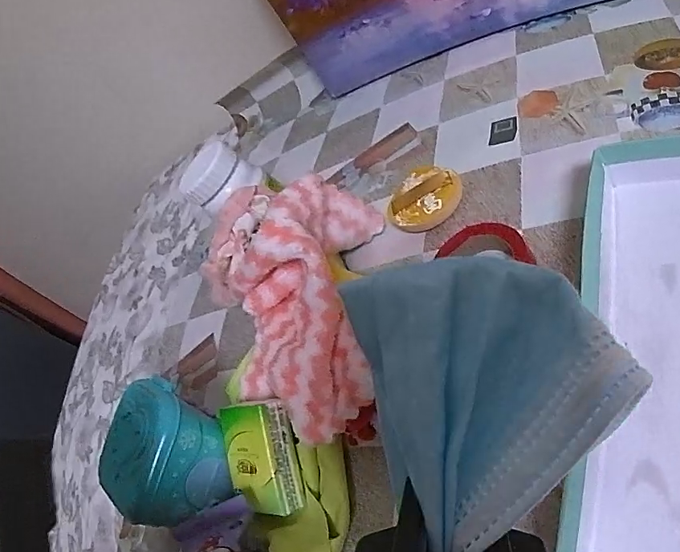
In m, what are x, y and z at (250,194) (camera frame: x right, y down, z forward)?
(-0.066, -0.061, 0.357)

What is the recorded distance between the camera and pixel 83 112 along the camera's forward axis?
75.2 cm

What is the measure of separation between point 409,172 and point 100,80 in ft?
1.980

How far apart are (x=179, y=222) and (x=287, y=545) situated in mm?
491

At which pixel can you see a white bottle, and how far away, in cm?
[215, 174], 35.5 cm

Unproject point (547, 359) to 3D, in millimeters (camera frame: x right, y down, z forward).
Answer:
(46, 18, 102)

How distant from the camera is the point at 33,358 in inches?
52.85

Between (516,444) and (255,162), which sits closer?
(516,444)

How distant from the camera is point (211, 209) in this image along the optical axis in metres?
0.374

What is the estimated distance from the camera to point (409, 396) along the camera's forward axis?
110mm

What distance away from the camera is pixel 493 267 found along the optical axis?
113 mm

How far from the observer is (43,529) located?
14.5 centimetres

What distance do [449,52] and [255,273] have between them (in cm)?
29.2

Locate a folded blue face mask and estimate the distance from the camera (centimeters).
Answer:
(484, 375), 10.5 centimeters

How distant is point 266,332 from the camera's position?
300 millimetres

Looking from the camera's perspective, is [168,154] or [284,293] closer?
[284,293]

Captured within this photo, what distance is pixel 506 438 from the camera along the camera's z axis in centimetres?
9.6

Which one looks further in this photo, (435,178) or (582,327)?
(435,178)

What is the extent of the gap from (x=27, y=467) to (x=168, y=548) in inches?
9.17

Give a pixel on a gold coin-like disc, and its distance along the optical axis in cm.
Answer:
[425,202], 30.7 cm
